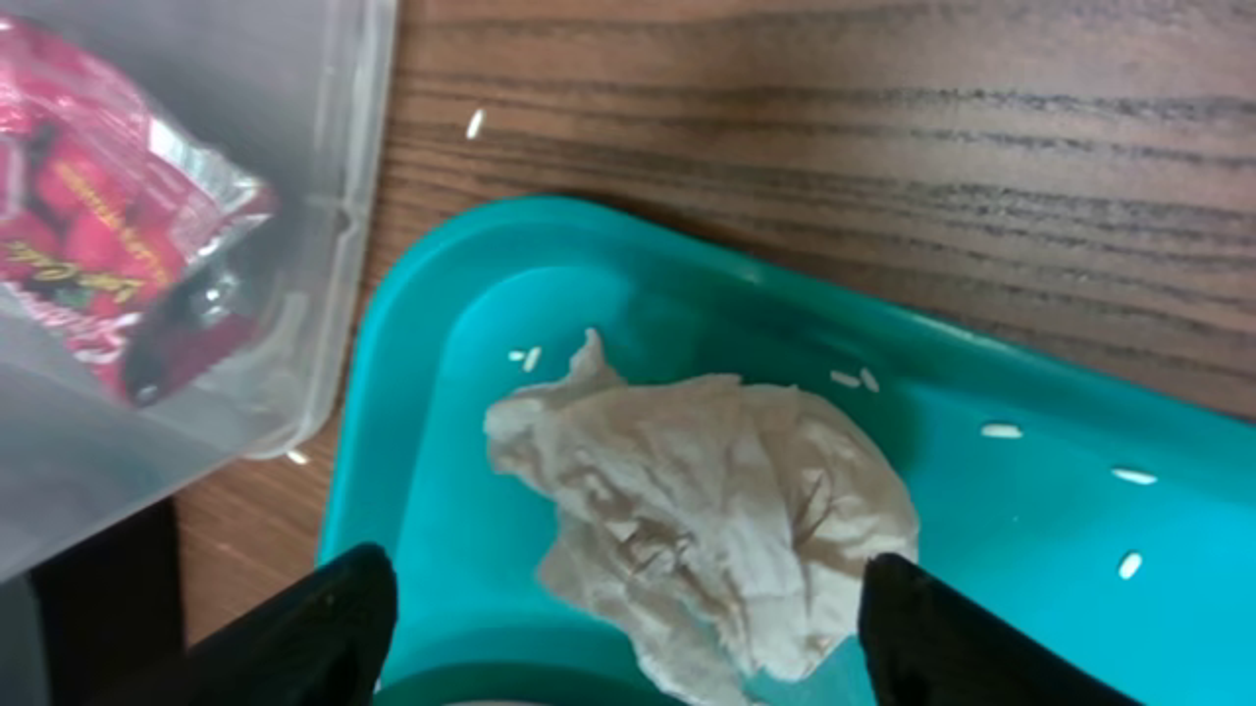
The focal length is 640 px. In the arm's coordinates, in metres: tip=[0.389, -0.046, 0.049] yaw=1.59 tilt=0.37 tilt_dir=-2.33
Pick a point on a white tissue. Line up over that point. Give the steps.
White tissue: pixel (727, 491)
Where the gripper would land: (632, 563)
Error right in the image ~ 0.013 m
Error up in the image ~ 0.012 m
Image right, in the arm's axes = (cos(yaw), sin(yaw)) = (cos(1.59), sin(1.59)) = (-0.019, 1.000)
Image up, in the arm's axes = (-sin(yaw), cos(yaw)) = (-1.000, -0.019)
Move = error right * image right + error up * image up = 0.013 * (-0.019, 1.000) + 0.012 * (-1.000, -0.019) = (-0.012, 0.013) m
Target = tip + move = (0.389, -0.046) + (-0.012, 0.013) = (0.377, -0.033) m
Distance to move = sqrt((-0.012)**2 + 0.013**2) = 0.018 m
Lined up to begin with (within 0.02 m)? 0.018 < 0.02, so yes
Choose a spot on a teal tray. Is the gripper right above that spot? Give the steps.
Teal tray: pixel (542, 267)
Where the gripper would land: (632, 563)
Error right in the image ~ -0.035 m
Error up in the image ~ 0.043 m
Image right, in the arm's axes = (cos(yaw), sin(yaw)) = (cos(1.59), sin(1.59)) = (-0.019, 1.000)
Image up, in the arm's axes = (-sin(yaw), cos(yaw)) = (-1.000, -0.019)
Move = error right * image right + error up * image up = -0.035 * (-0.019, 1.000) + 0.043 * (-1.000, -0.019) = (-0.042, -0.036) m
Target = tip + move = (0.389, -0.046) + (-0.042, -0.036) = (0.347, -0.082) m
Distance to move = sqrt((-0.042)**2 + (-0.036)**2) = 0.055 m
Lined up (within 0.02 m)? 0.055 >= 0.02, so no
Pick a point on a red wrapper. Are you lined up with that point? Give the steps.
Red wrapper: pixel (128, 204)
Where the gripper would land: (632, 563)
Error right in the image ~ -0.145 m
Error up in the image ~ 0.057 m
Image right, in the arm's axes = (cos(yaw), sin(yaw)) = (cos(1.59), sin(1.59)) = (-0.019, 1.000)
Image up, in the arm's axes = (-sin(yaw), cos(yaw)) = (-1.000, -0.019)
Move = error right * image right + error up * image up = -0.145 * (-0.019, 1.000) + 0.057 * (-1.000, -0.019) = (-0.054, -0.146) m
Target = tip + move = (0.389, -0.046) + (-0.054, -0.146) = (0.335, -0.192) m
Distance to move = sqrt((-0.054)**2 + (-0.146)**2) = 0.156 m
Lined up (within 0.02 m)? 0.156 >= 0.02, so no
